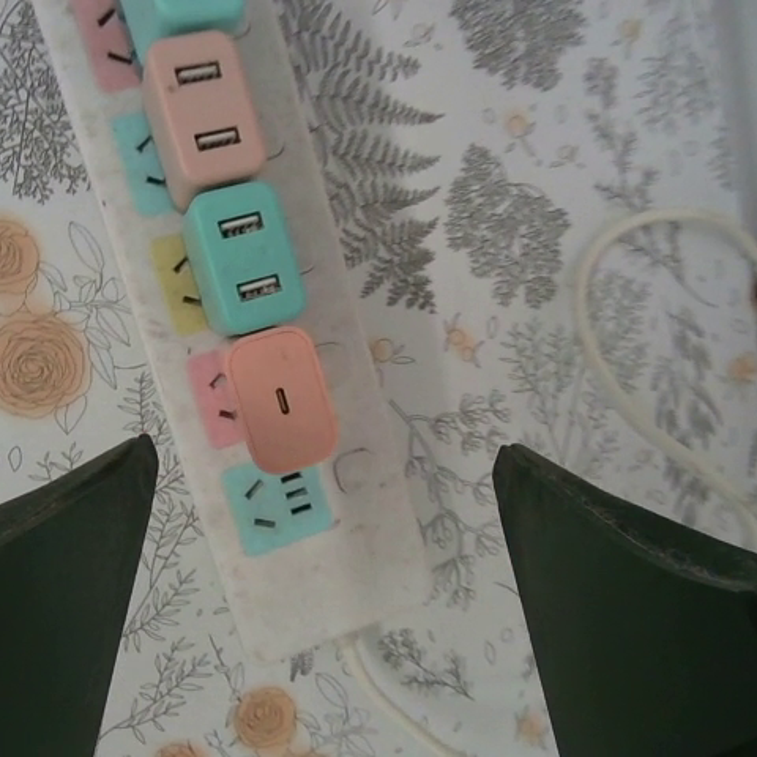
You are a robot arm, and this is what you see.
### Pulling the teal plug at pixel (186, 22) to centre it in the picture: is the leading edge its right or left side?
right

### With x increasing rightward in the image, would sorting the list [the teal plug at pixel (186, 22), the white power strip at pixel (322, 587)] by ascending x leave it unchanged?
yes

